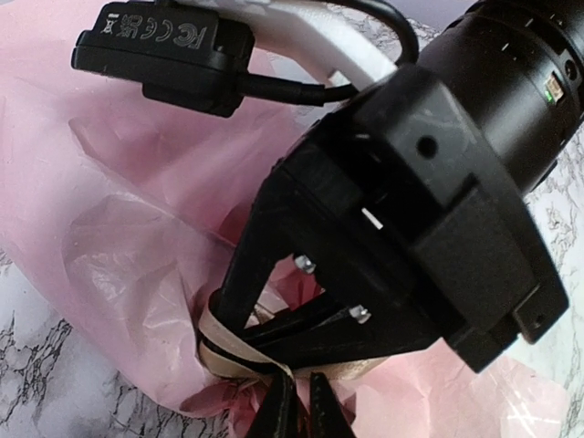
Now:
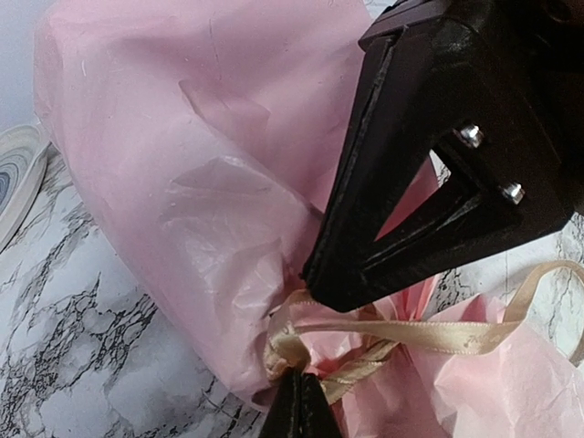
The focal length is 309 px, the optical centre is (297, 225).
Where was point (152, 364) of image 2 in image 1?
[67, 392]
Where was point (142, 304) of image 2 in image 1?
[51, 337]
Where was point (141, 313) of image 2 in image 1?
[52, 346]
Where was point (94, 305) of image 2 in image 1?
[13, 342]
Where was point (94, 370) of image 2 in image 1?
[22, 403]
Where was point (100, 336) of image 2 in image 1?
[22, 371]
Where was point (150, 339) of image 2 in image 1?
[62, 370]
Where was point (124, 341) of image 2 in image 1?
[41, 374]
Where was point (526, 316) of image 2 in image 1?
hidden
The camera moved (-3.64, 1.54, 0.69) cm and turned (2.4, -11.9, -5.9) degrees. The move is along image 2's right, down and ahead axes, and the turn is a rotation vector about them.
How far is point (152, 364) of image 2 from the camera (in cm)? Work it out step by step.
Same point in image 1: (67, 392)
Lens distortion: too large to triangulate
Depth ~ 13.6 cm
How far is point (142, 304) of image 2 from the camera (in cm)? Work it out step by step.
Same point in image 1: (51, 337)
Lens distortion: too large to triangulate
Depth ~ 15.5 cm
